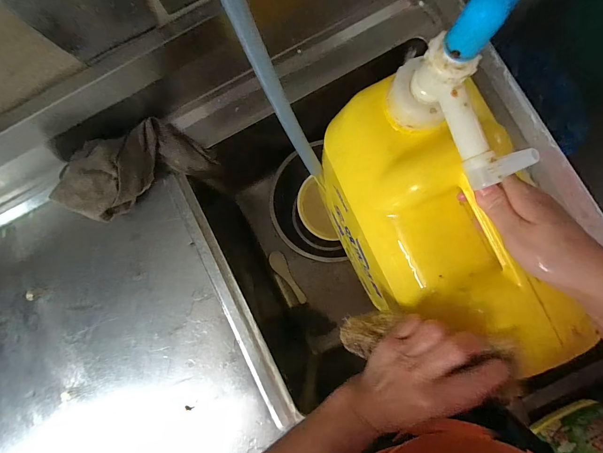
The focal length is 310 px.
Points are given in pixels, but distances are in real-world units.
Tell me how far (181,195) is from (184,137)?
0.096m

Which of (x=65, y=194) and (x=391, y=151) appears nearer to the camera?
(x=391, y=151)

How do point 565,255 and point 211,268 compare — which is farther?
point 211,268

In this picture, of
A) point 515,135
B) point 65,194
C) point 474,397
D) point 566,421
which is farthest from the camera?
point 566,421

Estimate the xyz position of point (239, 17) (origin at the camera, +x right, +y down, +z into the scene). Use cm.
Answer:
(-5.2, -17.5, 26.0)

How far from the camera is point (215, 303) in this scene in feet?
1.648

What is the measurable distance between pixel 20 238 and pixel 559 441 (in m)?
1.204

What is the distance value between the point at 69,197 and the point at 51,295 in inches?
7.86

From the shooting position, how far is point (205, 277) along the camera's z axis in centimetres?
50.4

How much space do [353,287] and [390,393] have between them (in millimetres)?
491

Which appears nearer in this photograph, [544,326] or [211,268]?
[544,326]

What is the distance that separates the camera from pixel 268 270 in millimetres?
727

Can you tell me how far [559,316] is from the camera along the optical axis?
0.893ft

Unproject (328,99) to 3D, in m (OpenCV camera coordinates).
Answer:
(0.047, -0.218, 0.534)

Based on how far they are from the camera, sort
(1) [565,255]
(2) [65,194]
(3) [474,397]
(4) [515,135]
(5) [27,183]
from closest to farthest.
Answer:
(1) [565,255] < (3) [474,397] < (2) [65,194] < (4) [515,135] < (5) [27,183]

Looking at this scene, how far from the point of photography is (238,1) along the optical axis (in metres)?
0.250

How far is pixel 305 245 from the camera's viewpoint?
722 mm

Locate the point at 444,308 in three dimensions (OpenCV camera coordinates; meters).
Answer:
(0.141, 0.081, 0.306)

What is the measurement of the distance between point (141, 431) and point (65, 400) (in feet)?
0.480

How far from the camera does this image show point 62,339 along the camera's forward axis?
0.526 metres

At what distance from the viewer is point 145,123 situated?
1.589 ft

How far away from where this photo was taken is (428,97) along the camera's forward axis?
271 millimetres

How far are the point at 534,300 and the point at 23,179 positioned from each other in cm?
76.4
